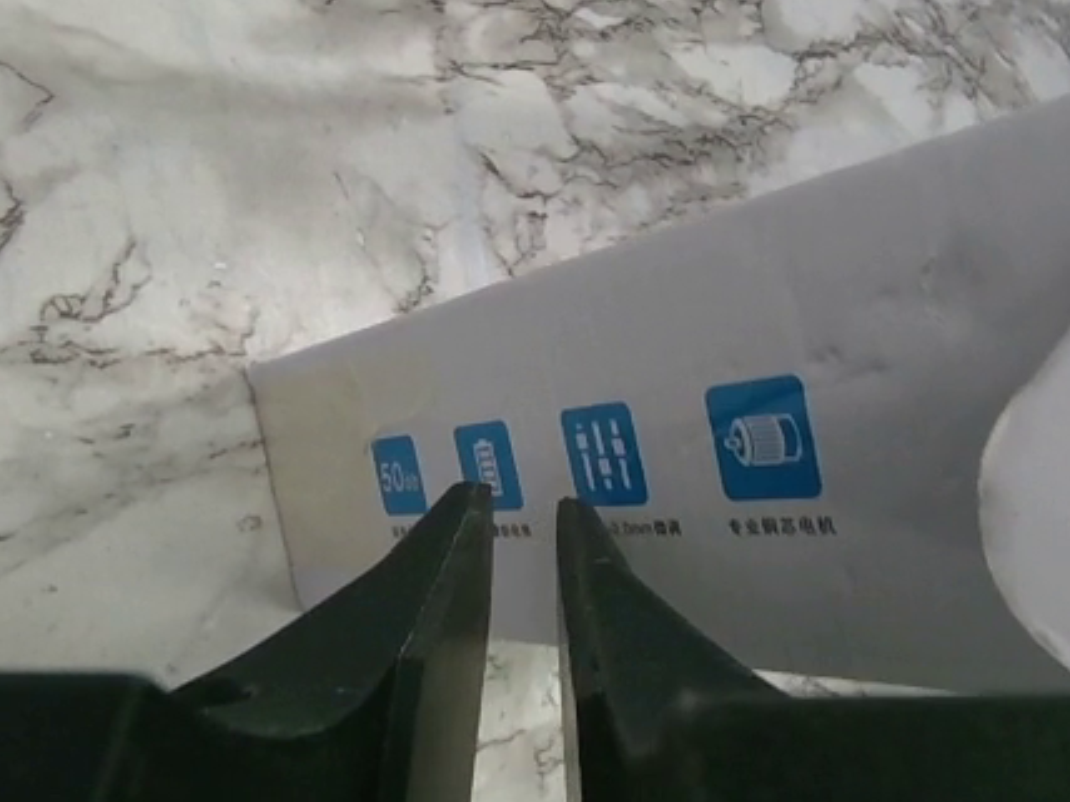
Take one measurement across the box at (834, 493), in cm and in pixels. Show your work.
Actual span ≈ 5.9 cm
Edges: (739, 207), (897, 680)
Apparent span = √((897 − 739)² + (680 − 207)²) = 499 px
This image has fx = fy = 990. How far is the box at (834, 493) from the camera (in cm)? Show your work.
Depth = focal length × actual span ÷ apparent span = 990 × 5.9 ÷ 499 = 11.7 cm
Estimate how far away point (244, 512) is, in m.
0.231
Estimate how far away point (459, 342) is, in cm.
16.7
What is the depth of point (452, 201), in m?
0.282
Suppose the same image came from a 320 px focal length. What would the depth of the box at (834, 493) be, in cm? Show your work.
Depth = focal length × actual span ÷ apparent span = 320 × 5.9 ÷ 499 = 3.8 cm
